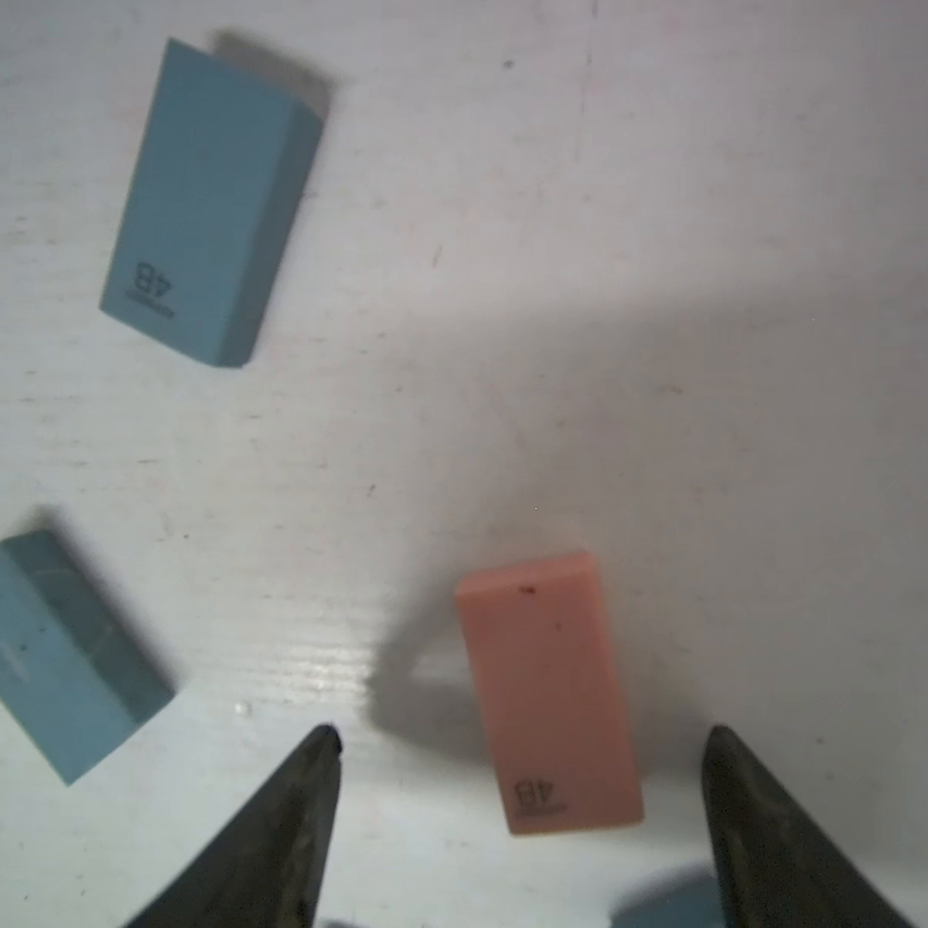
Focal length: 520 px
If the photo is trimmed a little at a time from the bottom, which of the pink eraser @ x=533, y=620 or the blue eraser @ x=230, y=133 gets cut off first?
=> the pink eraser
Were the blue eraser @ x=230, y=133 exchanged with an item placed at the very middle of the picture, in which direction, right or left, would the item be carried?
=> left
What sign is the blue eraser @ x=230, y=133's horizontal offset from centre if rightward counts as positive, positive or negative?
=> negative
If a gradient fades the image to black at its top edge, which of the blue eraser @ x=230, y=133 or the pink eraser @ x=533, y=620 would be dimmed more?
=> the blue eraser
